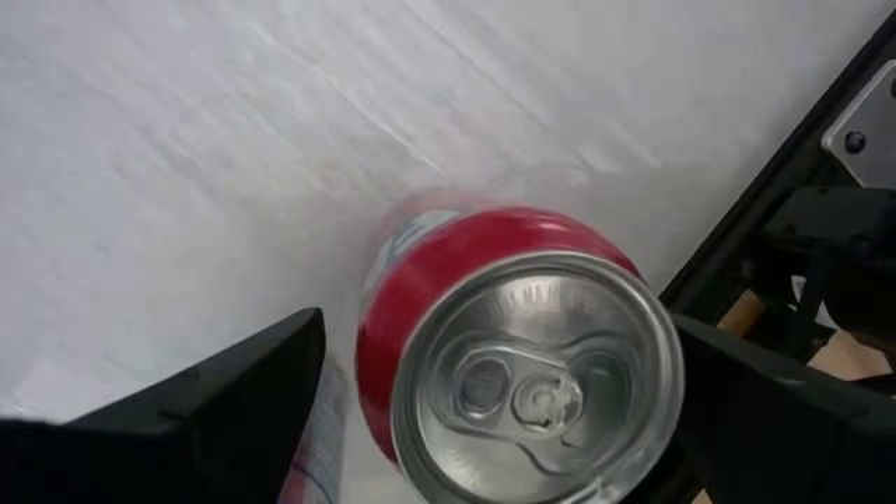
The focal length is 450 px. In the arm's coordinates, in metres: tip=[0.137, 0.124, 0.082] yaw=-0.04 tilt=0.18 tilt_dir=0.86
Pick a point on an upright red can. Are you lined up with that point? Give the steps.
Upright red can: at (525, 356)
Spot straight below the gripper: (490, 327)
Error right in the image ≈ 0.001 m
Error up in the image ≈ 0.005 m (as if seen from straight overhead; perspective puts the point's pixel below the landing spot)
Image right, in the arm's axes = (cos(yaw), sin(yaw)) = (cos(-0.04), sin(-0.04)) = (0.999, -0.040)
Image up, in the arm's axes = (-sin(yaw), cos(yaw)) = (0.040, 0.999)
Move = error right × image right + error up × image up = 0.001 × (0.999, -0.040) + 0.005 × (0.040, 0.999) = (0.001, 0.005) m
Target = tip + move = (0.137, 0.124) + (0.001, 0.005) = (0.138, 0.129) m
Length of the move = √(0.001² + 0.005²) = 0.005 m
Lined up (within 0.02 m)? 0.005 < 0.02, so yes
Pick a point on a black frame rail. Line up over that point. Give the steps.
Black frame rail: at (828, 114)
Spot straight below the gripper: (490, 327)
Error right in the image ≈ 0.184 m
Error up in the image ≈ 0.060 m
Image right, in the arm's axes = (cos(yaw), sin(yaw)) = (cos(-0.04), sin(-0.04)) = (0.999, -0.040)
Image up, in the arm's axes = (-sin(yaw), cos(yaw)) = (0.040, 0.999)
Move = error right × image right + error up × image up = 0.184 × (0.999, -0.040) + 0.060 × (0.040, 0.999) = (0.186, 0.053) m
Target = tip + move = (0.137, 0.124) + (0.186, 0.053) = (0.323, 0.177) m
Length of the move = √(0.186² + 0.053²) = 0.193 m
Already lined up (within 0.02 m)? 0.193 ≥ 0.02, so no
